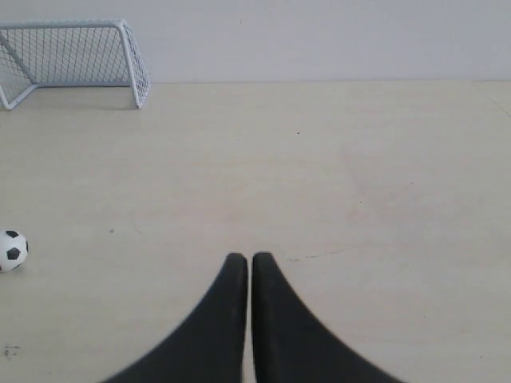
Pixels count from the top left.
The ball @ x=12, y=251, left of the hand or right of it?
Left.
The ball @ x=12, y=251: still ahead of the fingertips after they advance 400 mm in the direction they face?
No.
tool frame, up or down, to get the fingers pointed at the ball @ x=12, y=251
Down.
